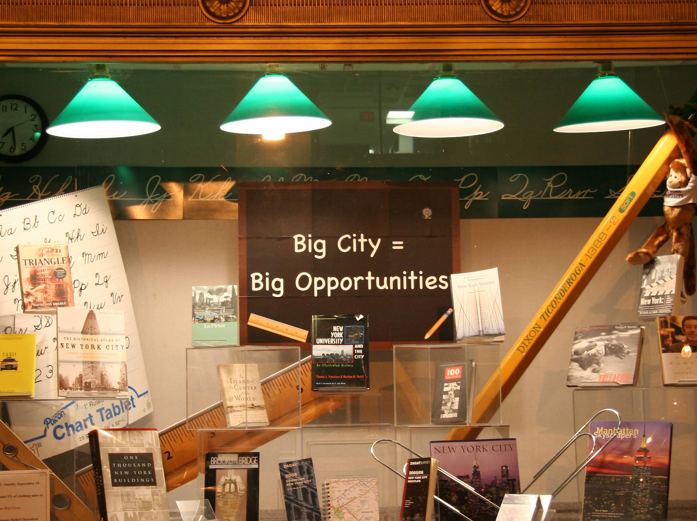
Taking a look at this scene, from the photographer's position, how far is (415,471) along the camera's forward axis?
3.59 metres

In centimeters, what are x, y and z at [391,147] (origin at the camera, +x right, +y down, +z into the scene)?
(18, -47, 389)

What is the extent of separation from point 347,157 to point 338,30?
55 cm

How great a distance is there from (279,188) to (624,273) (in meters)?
1.48

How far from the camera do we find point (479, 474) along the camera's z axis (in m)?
3.62

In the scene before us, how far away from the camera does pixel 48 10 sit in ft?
11.5

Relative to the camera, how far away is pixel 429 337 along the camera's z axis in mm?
3809

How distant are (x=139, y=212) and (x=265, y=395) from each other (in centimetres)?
95

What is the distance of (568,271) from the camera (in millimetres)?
3911

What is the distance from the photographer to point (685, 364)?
3667 mm

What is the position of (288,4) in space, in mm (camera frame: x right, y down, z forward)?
(-228, -967, 3537)

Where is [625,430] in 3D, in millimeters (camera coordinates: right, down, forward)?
(1101, 673, 3665)

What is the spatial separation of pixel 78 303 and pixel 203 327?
0.52 metres

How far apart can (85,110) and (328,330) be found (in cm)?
133

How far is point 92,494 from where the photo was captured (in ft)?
11.8

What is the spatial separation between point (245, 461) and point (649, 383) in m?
1.63

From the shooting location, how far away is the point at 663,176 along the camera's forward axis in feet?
12.6

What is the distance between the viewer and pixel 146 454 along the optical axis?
3.69 meters
